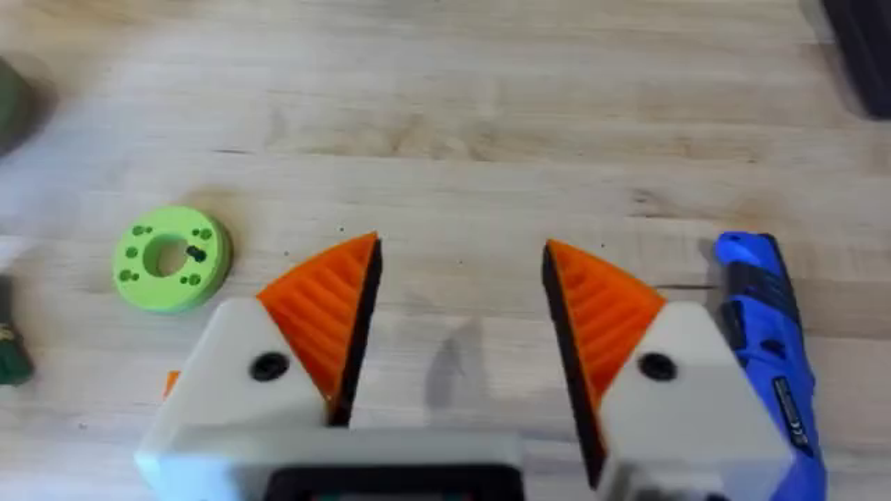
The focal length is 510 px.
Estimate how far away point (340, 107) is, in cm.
47.1
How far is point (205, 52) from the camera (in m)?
0.498
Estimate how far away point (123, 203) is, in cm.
44.8
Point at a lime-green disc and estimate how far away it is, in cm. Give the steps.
Pixel: (164, 291)
Endpoints: (147, 309), (196, 211)
Span in the image = √((196 - 147)² + (309 - 211)²) = 110 px
Real span ≈ 8.6 cm
Depth = focal length × real span / span in the image = 510 × 8.6 / 110 = 39.9 cm
